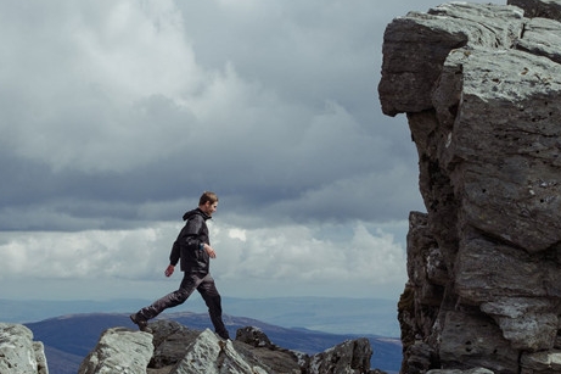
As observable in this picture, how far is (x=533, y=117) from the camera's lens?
28.4m

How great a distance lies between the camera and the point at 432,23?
3315 cm

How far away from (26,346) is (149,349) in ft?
15.7

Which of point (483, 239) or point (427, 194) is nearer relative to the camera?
point (483, 239)

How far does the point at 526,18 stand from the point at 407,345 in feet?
57.1

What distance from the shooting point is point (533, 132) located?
28.4 metres

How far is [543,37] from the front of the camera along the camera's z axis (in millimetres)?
34133

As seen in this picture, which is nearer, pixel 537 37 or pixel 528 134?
pixel 528 134

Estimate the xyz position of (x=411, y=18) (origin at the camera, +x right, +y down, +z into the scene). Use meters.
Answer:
(5.74, -7.34, 33.41)

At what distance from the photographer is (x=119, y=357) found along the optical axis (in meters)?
26.4

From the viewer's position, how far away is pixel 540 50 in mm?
32487

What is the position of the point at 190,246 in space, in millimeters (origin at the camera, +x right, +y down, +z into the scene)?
(-3477, 2303, 28867)

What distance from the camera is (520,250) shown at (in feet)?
95.5

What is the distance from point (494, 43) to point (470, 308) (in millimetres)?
11700

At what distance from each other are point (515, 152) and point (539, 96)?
2.22 meters

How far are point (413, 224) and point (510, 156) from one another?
991cm

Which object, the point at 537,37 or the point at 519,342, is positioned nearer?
the point at 519,342

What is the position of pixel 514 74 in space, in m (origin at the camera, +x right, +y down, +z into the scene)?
(8.89, -4.26, 29.17)

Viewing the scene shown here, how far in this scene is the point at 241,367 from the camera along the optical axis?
26.2 meters

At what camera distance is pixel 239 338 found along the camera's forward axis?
113ft

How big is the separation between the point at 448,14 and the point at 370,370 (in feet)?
53.8
